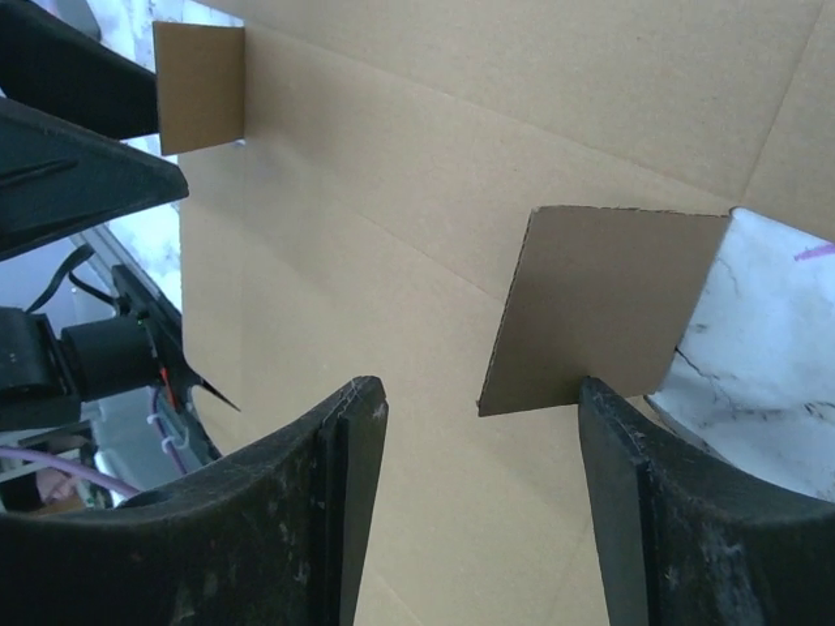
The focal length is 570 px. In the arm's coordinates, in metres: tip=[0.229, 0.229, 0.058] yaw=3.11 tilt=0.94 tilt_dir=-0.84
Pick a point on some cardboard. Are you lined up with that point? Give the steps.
Cardboard: at (444, 114)
Spot straight below the gripper: (579, 349)
Error right in the picture ≈ -0.057 m
Error up in the picture ≈ 0.075 m
Picture right, in the arm's axes = (cos(yaw), sin(yaw)) = (cos(3.11), sin(3.11)) = (-1.000, 0.032)
Picture up, in the arm's axes = (-sin(yaw), cos(yaw)) = (-0.032, -1.000)
Move = error right × picture right + error up × picture up = -0.057 × (-1.000, 0.032) + 0.075 × (-0.032, -1.000) = (0.055, -0.077) m
Goal = tip + move = (0.229, 0.229) + (0.055, -0.077) = (0.284, 0.152) m
Length of the move = √(0.055² + (-0.077)²) = 0.095 m
Lined up (within 0.02 m)? 0.095 ≥ 0.02, so no
